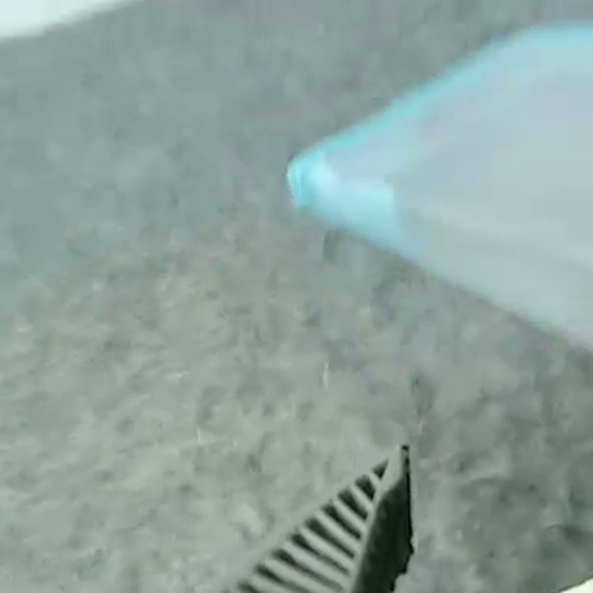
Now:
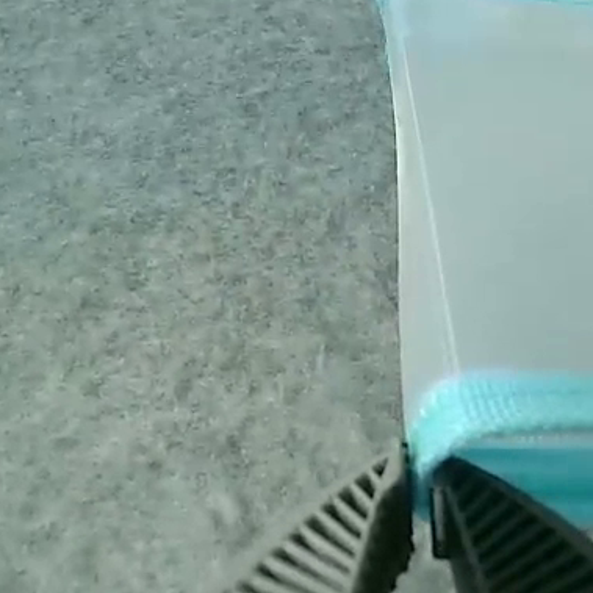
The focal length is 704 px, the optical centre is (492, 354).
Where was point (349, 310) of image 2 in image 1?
[348, 327]
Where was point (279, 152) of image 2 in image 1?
[274, 185]
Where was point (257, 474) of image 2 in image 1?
[278, 487]
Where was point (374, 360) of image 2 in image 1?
[376, 371]
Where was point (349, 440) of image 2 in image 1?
[359, 447]
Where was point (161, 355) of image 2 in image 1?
[183, 387]
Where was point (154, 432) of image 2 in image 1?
[181, 458]
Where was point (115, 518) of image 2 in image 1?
[154, 540]
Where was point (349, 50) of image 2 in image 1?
[330, 82]
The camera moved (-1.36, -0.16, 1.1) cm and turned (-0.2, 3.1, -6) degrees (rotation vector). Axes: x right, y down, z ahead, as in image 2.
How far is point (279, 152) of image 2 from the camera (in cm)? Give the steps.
Match in image 1: (274, 185)
Lens distortion: small
With the camera's turn undone = (274, 185) rotated by (0.2, -3.1, 6) degrees = (251, 155)
Shift in x = 251 - 279 = -28 px
Pixels from centre = 251 - 492 = -241 px
Depth = (focal length * move right - pixels from centre * move ahead) / shift = (704 * (-1.36) - (-241) * 1.1) / (-28) = (-957.44 - (-265.1)) / (-28) = -692.34 / (-28) = 24.7 cm
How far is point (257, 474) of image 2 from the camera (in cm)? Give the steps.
Match in image 1: (278, 487)
Lens distortion: small
With the camera's turn undone = (278, 487) rotated by (0.2, -3.1, 6) degrees = (223, 461)
Shift in x = 223 - 257 = -34 px
Pixels from centre = 223 - 492 = -269 px
Depth = (focal length * move right - pixels from centre * move ahead) / shift = (704 * (-1.36) - (-269) * 1.1) / (-34) = (-957.44 - (-295.9)) / (-34) = -661.54 / (-34) = 19.5 cm
